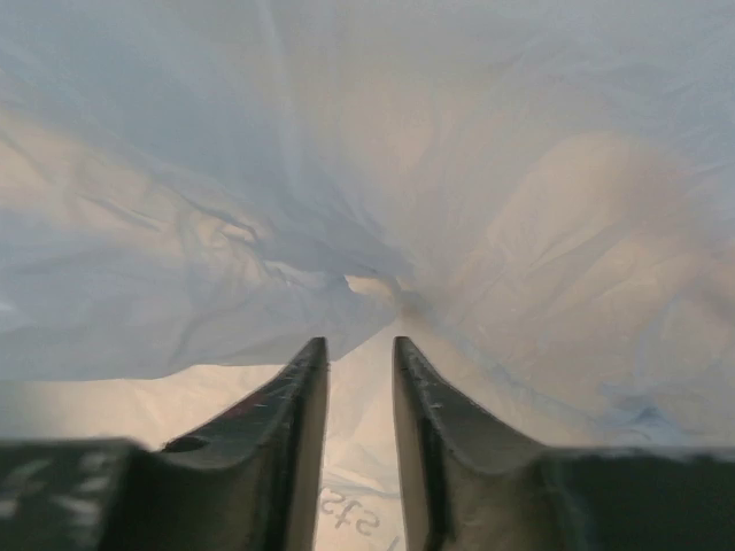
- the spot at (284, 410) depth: 9 cm
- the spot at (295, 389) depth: 10 cm
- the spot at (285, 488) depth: 8 cm
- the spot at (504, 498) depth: 4 cm
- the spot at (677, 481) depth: 3 cm
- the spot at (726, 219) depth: 24 cm
